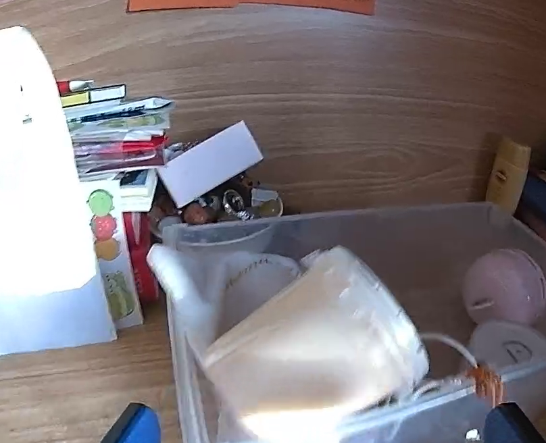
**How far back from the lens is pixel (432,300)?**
12.2 inches

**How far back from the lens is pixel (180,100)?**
13.5 inches

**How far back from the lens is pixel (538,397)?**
7.1 inches

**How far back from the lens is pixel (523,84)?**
15.8 inches

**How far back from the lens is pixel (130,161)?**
9.8 inches

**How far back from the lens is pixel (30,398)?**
8.8 inches

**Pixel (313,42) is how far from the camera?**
13.6 inches

